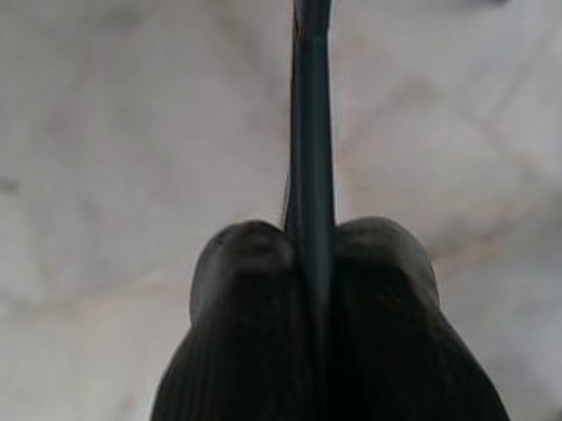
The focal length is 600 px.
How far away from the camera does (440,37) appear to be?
76.0cm

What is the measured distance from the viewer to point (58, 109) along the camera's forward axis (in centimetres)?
77.2

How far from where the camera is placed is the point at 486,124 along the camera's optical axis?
73.5cm

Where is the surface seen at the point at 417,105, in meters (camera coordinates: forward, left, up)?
(0.738, -0.168, 0.130)

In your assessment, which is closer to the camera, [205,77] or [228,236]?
[228,236]

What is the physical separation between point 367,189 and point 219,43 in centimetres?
27.9

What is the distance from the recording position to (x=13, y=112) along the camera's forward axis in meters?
0.774

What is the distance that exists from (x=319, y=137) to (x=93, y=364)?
0.647 m

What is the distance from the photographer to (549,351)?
0.679 metres

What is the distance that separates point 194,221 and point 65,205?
0.536ft

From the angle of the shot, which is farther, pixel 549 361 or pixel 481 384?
pixel 549 361

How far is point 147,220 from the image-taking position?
0.713 m

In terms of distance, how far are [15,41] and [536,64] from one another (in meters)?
0.686

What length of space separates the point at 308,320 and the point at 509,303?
2.226 ft

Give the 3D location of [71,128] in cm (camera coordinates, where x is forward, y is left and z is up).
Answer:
(76.3, 27.2, 10.6)

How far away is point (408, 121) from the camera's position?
733 millimetres

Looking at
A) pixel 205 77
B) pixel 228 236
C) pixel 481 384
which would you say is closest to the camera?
pixel 481 384

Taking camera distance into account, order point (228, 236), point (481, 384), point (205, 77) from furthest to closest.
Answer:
point (205, 77) > point (228, 236) > point (481, 384)

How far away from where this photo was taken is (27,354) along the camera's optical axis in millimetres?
669

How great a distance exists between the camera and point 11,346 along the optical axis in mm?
672

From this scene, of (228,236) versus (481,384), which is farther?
(228,236)

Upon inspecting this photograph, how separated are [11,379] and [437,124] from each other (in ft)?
1.913

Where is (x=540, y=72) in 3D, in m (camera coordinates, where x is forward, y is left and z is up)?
(0.757, -0.328, 0.174)
